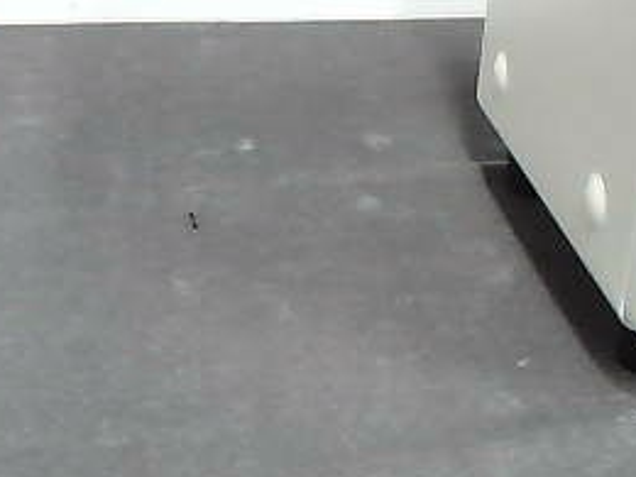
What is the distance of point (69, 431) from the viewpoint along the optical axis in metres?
0.342

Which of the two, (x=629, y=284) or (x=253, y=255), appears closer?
(x=629, y=284)

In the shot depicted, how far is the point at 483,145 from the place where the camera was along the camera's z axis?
55.5 cm

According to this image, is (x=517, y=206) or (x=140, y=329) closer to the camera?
(x=140, y=329)

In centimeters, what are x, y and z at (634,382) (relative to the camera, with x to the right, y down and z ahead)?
(10.7, 4.9, 37.2)

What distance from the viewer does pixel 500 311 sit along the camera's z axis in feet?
1.351

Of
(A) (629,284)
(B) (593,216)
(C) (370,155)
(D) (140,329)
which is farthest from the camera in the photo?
(C) (370,155)

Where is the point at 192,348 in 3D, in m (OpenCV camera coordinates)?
(-0.044, 0.038, 0.386)

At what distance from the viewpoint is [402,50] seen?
26.78 inches

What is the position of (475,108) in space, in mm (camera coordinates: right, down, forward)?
(84, -68, 599)

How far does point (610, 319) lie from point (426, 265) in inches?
3.00

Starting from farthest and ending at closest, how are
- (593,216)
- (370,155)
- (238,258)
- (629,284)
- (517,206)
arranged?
(370,155) > (517,206) > (238,258) > (593,216) > (629,284)

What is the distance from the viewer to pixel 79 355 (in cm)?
38.1

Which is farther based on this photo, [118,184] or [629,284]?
[118,184]

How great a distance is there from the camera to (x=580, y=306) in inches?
16.39

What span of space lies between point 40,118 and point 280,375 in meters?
0.259

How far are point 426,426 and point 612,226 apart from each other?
88 mm

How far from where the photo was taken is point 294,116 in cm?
58.3

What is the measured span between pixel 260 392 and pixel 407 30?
40.3 cm

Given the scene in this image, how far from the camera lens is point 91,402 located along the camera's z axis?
1.168 ft

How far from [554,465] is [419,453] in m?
0.041

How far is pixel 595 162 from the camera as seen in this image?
0.372 metres

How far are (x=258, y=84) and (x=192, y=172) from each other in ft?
0.394
